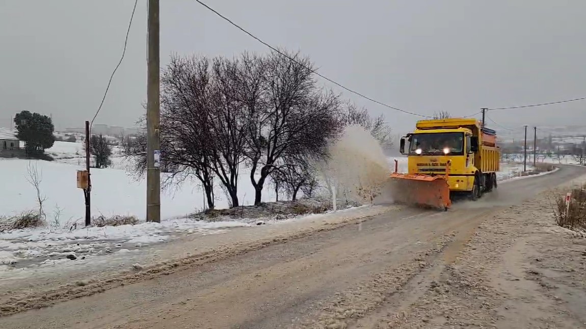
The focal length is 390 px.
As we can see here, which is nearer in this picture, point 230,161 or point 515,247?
point 515,247

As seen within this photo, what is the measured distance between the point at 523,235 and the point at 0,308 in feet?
32.0

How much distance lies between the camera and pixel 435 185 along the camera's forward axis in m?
14.3

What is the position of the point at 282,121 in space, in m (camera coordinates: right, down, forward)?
(-0.44, -1.79, 16.55)

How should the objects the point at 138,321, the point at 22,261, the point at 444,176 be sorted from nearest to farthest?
the point at 138,321 < the point at 22,261 < the point at 444,176

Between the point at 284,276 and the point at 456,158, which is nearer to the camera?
the point at 284,276

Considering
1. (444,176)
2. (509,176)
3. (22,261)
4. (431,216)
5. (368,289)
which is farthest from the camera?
(509,176)

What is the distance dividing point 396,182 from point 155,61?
998cm

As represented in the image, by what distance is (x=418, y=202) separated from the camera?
48.3 ft

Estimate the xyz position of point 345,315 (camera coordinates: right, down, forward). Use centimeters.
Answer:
(59, 170, 443)

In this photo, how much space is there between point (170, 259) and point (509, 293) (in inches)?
204

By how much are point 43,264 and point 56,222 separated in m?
5.41

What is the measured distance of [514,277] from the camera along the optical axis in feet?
19.5

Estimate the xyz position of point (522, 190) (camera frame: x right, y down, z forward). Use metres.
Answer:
(13.23, 1.51, 22.62)

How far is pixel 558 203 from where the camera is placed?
40.6 ft

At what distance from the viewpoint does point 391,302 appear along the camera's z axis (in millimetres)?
4859

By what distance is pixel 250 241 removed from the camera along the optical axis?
8.12 m

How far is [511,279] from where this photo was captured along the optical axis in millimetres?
5852

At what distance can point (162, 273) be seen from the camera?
19.4 ft

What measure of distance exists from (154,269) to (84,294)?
3.92 ft

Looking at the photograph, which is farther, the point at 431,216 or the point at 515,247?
the point at 431,216

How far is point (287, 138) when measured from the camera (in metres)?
16.8

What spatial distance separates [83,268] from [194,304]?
8.09 ft
